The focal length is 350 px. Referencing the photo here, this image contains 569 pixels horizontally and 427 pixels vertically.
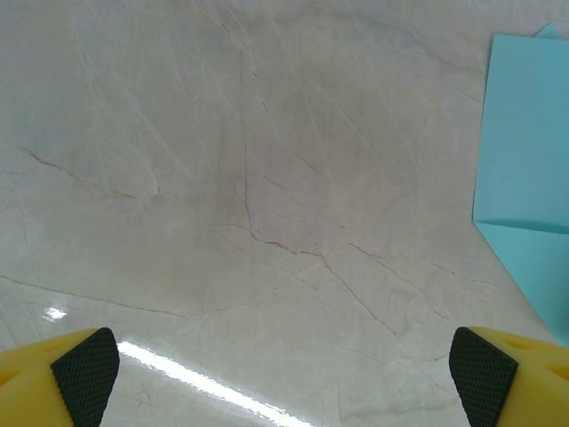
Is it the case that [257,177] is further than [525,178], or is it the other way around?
[525,178]

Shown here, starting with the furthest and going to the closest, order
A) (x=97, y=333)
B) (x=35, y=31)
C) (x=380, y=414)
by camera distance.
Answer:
(x=380, y=414)
(x=35, y=31)
(x=97, y=333)

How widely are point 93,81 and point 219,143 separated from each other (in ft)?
0.20

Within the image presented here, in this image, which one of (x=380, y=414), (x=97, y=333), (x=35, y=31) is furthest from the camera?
(x=380, y=414)

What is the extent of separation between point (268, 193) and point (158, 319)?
0.08 meters

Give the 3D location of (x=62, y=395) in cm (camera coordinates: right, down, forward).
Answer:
(-4.5, 3.8, 7.2)

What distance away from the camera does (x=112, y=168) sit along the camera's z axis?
0.507ft

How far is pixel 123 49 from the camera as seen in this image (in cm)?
15.3

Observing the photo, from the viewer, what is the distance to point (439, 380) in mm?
187

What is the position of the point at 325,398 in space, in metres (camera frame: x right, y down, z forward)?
(0.024, 0.093, 0.177)

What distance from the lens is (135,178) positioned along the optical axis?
0.16 meters

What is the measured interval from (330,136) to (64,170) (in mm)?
122

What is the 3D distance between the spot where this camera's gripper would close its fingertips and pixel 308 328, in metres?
0.09

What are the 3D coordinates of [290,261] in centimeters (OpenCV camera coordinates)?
(0.5, 2.3, 17.0)

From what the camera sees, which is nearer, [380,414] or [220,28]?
[220,28]

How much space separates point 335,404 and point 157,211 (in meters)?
0.13

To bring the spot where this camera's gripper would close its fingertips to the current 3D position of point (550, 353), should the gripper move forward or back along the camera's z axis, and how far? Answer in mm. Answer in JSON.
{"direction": "back", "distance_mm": 20}

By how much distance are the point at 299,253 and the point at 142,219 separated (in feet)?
0.24

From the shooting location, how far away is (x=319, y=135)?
16.9cm

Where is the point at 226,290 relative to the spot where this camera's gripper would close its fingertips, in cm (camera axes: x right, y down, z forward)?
(-2.6, 0.1, 7.3)

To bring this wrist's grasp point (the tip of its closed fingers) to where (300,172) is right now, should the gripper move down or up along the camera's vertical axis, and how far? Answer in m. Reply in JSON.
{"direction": "up", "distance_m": 0.056}

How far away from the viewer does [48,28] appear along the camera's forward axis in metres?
0.15

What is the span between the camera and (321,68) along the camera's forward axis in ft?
0.55

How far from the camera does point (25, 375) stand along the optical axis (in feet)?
0.22

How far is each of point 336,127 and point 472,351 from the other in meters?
0.12

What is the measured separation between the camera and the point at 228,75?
0.16m
